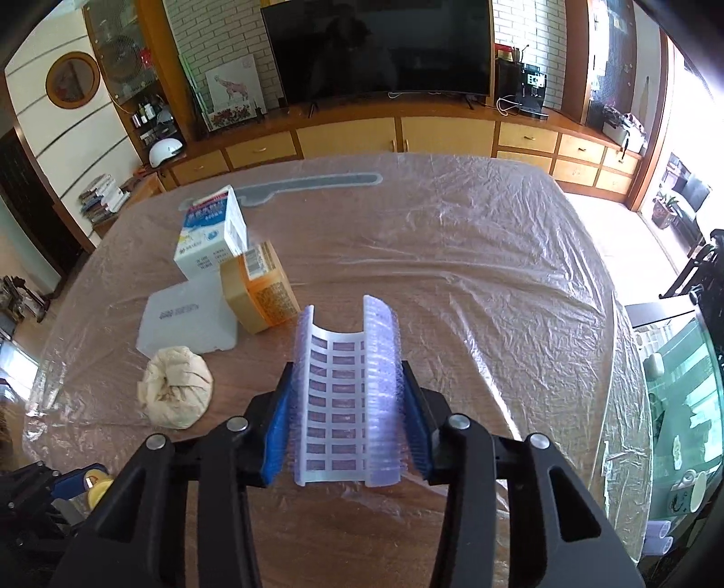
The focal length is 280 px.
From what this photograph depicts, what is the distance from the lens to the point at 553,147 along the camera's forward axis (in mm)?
1135

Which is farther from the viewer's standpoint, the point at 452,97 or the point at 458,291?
the point at 452,97

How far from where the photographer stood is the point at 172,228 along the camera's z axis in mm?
280

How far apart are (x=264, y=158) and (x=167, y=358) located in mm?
1596

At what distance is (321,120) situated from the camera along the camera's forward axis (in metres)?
1.234

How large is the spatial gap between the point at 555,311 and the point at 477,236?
0.278 feet

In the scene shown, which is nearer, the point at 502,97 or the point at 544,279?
the point at 544,279

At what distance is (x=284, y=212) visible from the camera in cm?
24.8

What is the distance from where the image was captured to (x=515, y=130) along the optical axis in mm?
1125

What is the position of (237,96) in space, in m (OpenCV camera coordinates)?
(-0.759, -1.425, 1.387)

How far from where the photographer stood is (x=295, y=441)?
0.089 meters

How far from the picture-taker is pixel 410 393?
0.313ft

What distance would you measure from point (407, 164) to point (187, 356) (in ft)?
0.905

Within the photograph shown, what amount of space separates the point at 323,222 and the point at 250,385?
0.145m

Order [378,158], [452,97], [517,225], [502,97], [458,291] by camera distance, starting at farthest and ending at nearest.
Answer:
[452,97] → [502,97] → [378,158] → [517,225] → [458,291]

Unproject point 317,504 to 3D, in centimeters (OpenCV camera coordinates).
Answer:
(-1.6, 10.0, 11.4)

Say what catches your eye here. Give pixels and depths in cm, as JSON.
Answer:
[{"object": "tied beige bag", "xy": [177, 394], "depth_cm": 13.6}, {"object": "translucent white box", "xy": [186, 326], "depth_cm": 16.3}, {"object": "blue-and-white carton", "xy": [211, 240], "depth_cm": 17.6}, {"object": "wooden table", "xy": [475, 272], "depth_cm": 17.9}]

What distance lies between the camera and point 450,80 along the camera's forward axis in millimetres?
1097
